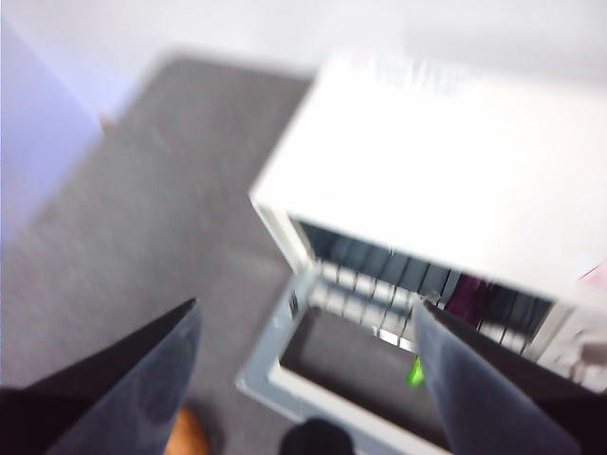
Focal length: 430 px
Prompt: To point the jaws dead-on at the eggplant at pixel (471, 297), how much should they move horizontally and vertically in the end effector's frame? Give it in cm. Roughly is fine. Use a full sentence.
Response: The sideways and vertical offset from the gripper's axis to the eggplant at pixel (471, 297) is 15 cm right and 14 cm down.

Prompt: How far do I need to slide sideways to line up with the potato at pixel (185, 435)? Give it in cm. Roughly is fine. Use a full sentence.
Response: The lateral move that lines the hand up with the potato at pixel (185, 435) is 14 cm left.

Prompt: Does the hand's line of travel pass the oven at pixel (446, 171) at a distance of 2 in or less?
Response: No

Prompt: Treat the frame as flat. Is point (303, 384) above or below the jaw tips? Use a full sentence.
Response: Point (303, 384) appears below the jaw tips in the frame.

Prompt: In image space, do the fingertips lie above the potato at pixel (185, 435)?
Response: Yes.

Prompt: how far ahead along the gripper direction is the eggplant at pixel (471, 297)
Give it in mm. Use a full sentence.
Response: The forward offset of the eggplant at pixel (471, 297) from the gripper's fingertips along the tool axis is 242 mm.

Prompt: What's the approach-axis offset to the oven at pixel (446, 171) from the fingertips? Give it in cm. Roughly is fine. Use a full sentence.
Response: In the pointing direction, the distance still to close between the jaws and the oven at pixel (446, 171) is 25 cm.

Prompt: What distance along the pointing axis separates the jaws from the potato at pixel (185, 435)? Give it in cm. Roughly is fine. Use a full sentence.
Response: The fingertips would come level with the potato at pixel (185, 435) after a forward move of 24 cm.

